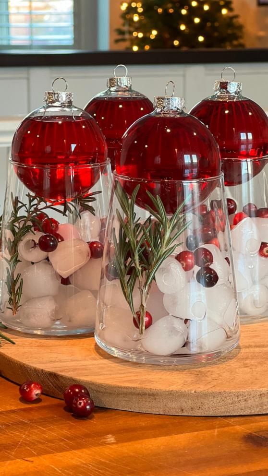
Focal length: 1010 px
<question>Please compute the straight-line distance between the red ornament at (168, 155) and the glass ball ornament at (58, 148).
A. 10.4 centimeters
B. 6.3 centimeters</question>
<answer>A.</answer>
<question>Please compute the straight-line distance between the rosemary sprig at (143, 245) and the ice cube at (165, 336).
A. 15.4 centimeters
B. 7.2 centimeters</question>
<answer>B.</answer>
<question>Please compute the straight-line distance between the conical glass vase at (167, 275) and the silver ornament cap at (59, 95).
A. 18.8 centimeters
B. 39.1 centimeters
C. 81.4 centimeters
D. 169.4 centimeters</question>
<answer>A.</answer>
<question>The rosemary sprig at (143, 245): how long?
A. 10.6 centimeters
B. 6.2 centimeters</question>
<answer>A.</answer>
<question>Width of the conical glass vase at (167, 275) please.
A. 38.9 centimeters
B. 9.9 centimeters
C. 19.6 centimeters
D. 76.9 centimeters</question>
<answer>B.</answer>
<question>How about the glass ball ornament at (58, 148), does it exceed 3 centimeters across?
A. No
B. Yes</question>
<answer>B.</answer>
